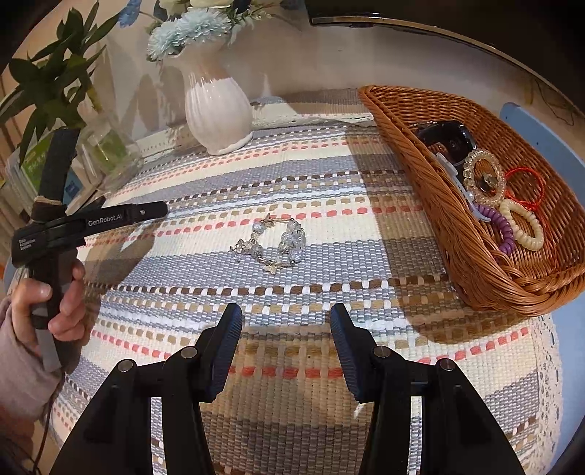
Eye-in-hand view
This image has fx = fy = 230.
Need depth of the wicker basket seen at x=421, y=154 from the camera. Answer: about 109 millimetres
